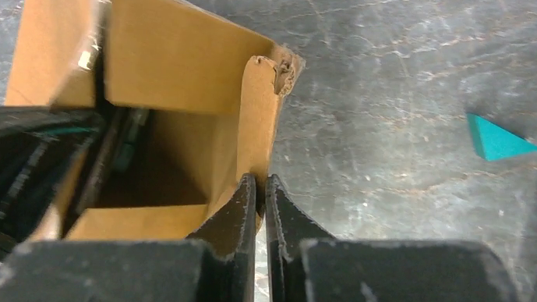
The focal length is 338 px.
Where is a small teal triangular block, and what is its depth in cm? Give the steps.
Position in the image: (496, 140)
Edges: (487, 161), (505, 128)
Apparent size = √((505 − 487)² + (161 − 128)²) = 38 px
True size ≈ 2.5 cm
Distance from the camera = focal length × true size / apparent size = 338 × 2.5 / 38 = 22.2 cm
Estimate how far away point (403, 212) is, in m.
0.289
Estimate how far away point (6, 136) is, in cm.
14.7
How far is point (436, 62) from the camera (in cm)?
26.6
